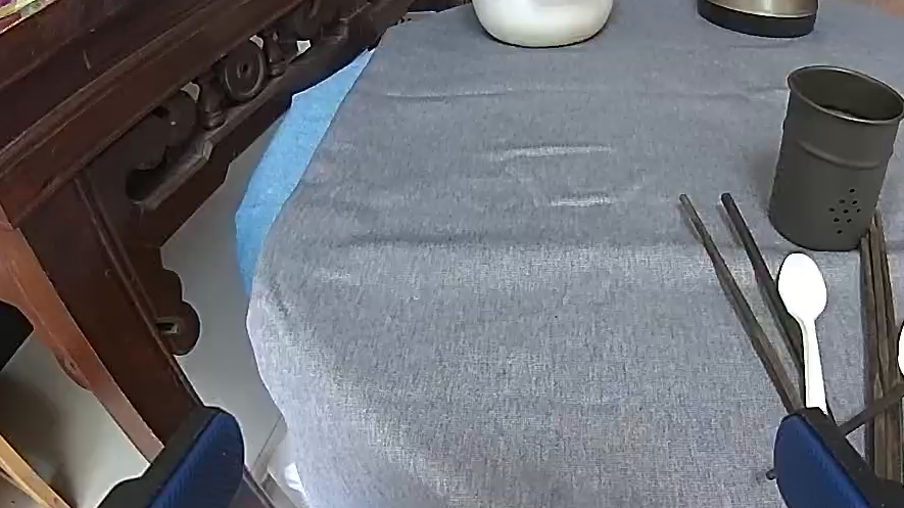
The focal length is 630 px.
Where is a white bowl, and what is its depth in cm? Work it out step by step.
Position in the image: (519, 12)
Edge pixels: (472, 3), (613, 3)
Span in pixels = 613 - 472 = 141 px
Real span ≈ 15.0 cm
Distance from the camera = focal length · real span / span in pixels = 630 · 15.0 / 141 = 67.0 cm
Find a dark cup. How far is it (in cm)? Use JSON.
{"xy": [843, 119], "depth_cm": 31.3}
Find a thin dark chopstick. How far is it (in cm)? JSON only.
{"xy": [729, 285], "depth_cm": 34.7}
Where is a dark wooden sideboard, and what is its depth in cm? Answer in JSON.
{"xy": [37, 151], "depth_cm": 31.2}
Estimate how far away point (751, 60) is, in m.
0.604
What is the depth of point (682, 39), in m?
0.652
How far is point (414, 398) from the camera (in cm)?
30.5
